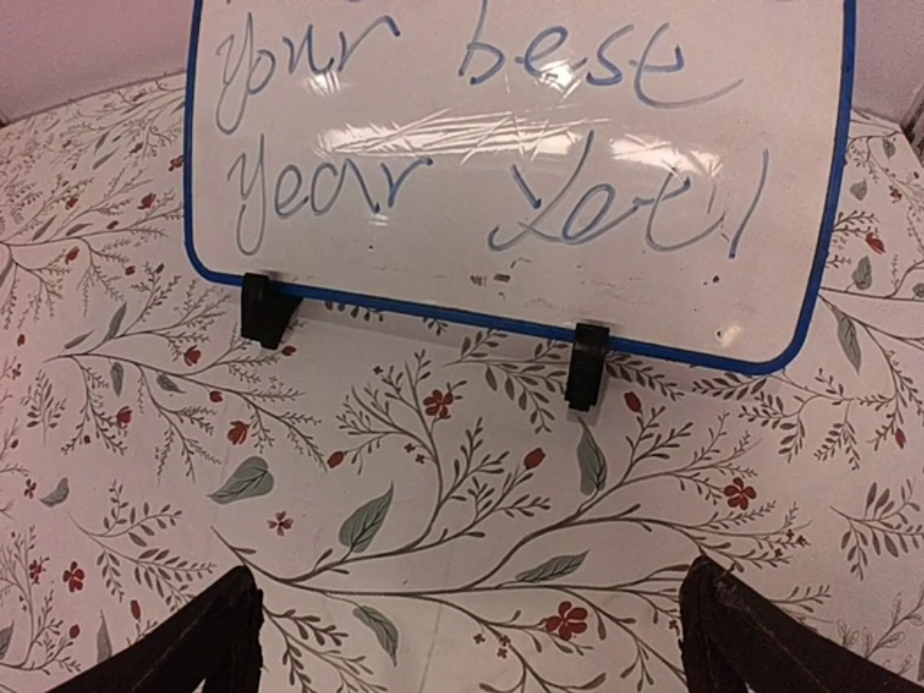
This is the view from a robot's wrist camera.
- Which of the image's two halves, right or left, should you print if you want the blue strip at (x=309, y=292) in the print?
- left
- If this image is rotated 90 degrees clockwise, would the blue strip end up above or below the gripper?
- above
